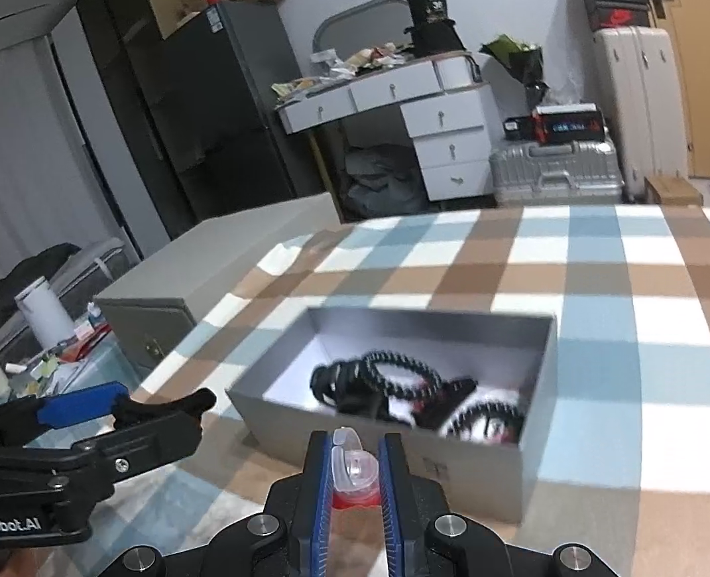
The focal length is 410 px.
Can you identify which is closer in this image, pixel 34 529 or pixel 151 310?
pixel 34 529

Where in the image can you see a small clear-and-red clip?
(354, 462)

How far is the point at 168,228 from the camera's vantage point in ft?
9.26

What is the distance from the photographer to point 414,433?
6.58 inches

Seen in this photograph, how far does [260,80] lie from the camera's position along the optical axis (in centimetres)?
187.7

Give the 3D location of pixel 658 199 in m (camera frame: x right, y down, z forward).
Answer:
(0.994, -0.328, 1.060)

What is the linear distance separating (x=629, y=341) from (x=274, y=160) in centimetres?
199.5

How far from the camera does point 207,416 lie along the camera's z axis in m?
0.33

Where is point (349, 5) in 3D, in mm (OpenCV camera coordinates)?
(-34, -1544, 1832)

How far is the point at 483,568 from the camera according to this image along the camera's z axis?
0.06 m

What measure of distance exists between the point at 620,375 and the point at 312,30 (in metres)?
2.38

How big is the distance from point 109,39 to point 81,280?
186.0cm

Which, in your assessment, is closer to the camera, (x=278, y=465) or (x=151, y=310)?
(x=278, y=465)

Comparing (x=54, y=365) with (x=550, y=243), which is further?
(x=54, y=365)

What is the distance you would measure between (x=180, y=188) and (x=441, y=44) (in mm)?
1888

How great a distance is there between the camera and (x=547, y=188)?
129.2cm

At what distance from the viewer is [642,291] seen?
0.955 feet

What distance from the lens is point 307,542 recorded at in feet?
0.23
